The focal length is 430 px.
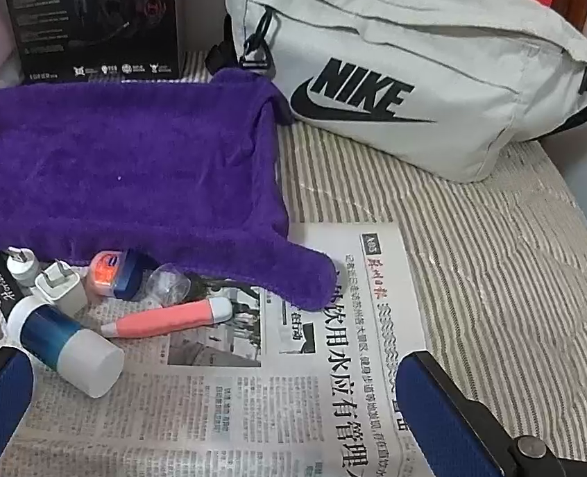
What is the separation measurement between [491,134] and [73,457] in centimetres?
41.3

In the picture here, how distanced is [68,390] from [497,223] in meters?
0.389

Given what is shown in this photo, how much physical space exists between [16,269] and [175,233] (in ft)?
0.404

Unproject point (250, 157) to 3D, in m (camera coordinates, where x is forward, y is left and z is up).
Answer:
(0.389, 0.039, 0.075)

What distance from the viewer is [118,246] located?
0.930 feet

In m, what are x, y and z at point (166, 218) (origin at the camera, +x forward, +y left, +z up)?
(0.330, 0.101, 0.016)

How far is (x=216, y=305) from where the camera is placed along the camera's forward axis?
27.8 cm

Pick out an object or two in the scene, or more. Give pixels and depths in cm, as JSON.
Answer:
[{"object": "grey Nike bag", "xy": [414, 62], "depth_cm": 34.8}, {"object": "orange-blue jar", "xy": [114, 271], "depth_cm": 27.3}, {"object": "white plug", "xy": [59, 284], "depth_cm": 25.1}, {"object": "pink pen", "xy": [168, 318], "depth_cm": 26.6}, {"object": "blue-white bottle", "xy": [66, 344], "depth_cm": 21.7}]

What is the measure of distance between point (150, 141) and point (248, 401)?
26.8 centimetres

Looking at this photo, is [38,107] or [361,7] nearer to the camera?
[361,7]

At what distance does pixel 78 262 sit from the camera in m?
0.292

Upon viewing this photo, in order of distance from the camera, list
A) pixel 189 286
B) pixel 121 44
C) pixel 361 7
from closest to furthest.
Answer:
pixel 189 286 < pixel 361 7 < pixel 121 44

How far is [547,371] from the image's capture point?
285 mm

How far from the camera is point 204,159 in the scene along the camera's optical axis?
1.250 ft

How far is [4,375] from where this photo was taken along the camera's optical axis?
0.266 ft

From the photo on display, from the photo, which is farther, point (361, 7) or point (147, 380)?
point (361, 7)

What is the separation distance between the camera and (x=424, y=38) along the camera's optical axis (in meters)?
0.348

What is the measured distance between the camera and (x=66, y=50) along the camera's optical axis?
42.8 cm
